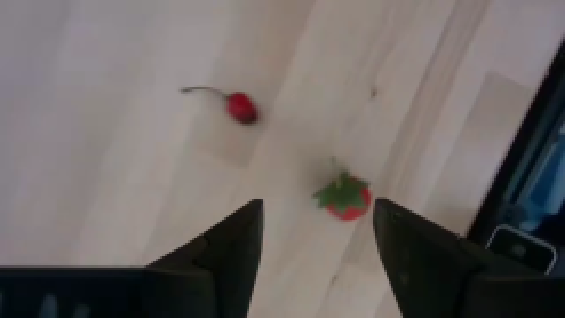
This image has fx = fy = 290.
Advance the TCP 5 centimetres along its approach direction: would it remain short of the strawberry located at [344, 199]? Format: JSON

{"answer": true}

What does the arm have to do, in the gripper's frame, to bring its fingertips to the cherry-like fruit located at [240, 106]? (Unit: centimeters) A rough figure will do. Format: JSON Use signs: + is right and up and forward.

{"right_cm": -4, "up_cm": 2, "forward_cm": 10}

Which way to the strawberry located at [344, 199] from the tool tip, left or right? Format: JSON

{"answer": "right"}

